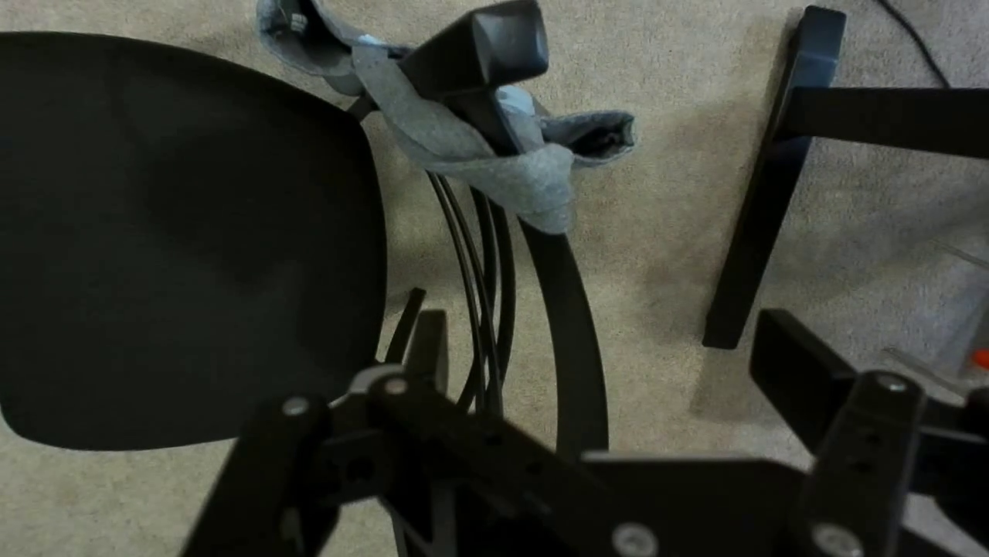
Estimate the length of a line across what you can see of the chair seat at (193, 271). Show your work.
Real span ≈ 43.4 cm
Edge pixels: (193, 52), (193, 442)
Span in the image = 442 − 52 = 390 px
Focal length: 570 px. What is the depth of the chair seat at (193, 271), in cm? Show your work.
Depth = focal length × real span / span in the image = 570 × 43.4 / 390 = 63.4 cm
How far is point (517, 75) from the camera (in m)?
0.193
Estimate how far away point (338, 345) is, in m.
0.670
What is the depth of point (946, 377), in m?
1.368
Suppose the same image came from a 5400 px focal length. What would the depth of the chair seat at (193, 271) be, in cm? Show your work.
Depth = focal length × real span / span in the image = 5400 × 43.4 / 390 = 600.9 cm
